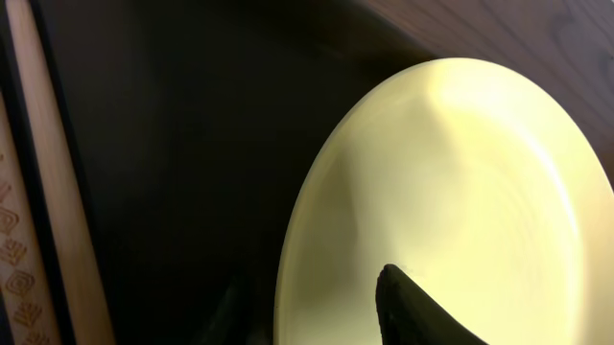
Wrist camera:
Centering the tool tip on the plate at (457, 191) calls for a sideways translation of 6.7 cm to the right.
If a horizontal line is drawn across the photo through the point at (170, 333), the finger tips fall above it.
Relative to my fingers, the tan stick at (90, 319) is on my left.
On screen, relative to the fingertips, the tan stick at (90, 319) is lower.
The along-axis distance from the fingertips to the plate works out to 5.1 cm.
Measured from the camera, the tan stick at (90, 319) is 7.8 cm away.
